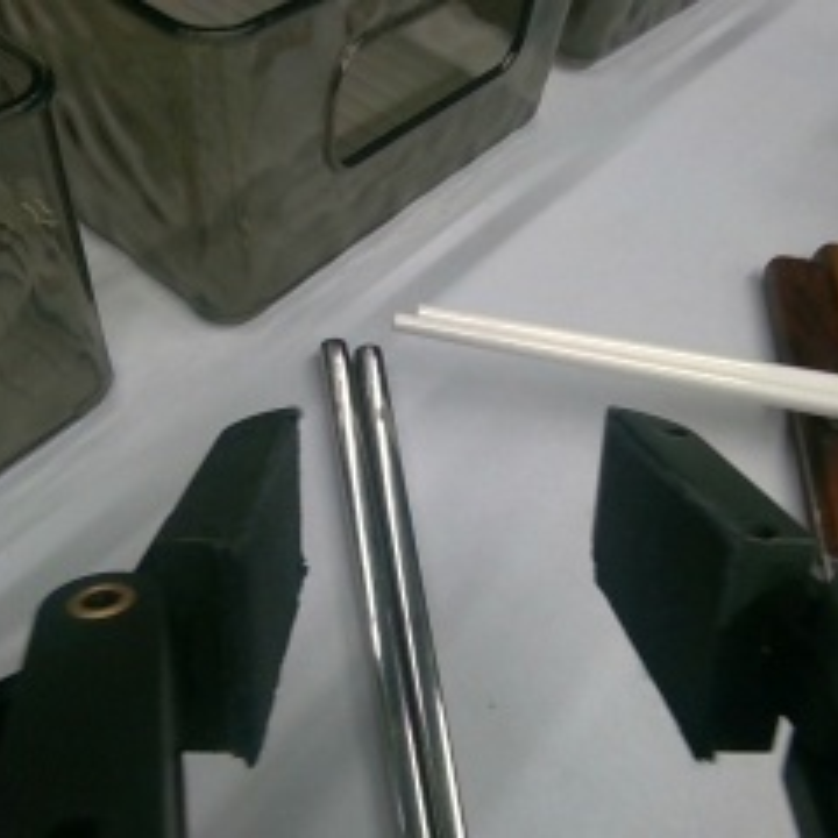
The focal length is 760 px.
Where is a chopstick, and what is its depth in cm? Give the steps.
Position in the image: (406, 675)
Opposite edges: (363, 593), (422, 583)
Apparent size = √((422 - 363)² + (593 - 583)²) = 60 px
Physical size ≈ 1.3 cm
Depth = focal length × physical size / apparent size = 760 × 1.3 / 60 = 16.5 cm
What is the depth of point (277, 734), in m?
0.141
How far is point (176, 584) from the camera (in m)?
0.072
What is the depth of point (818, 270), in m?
0.221
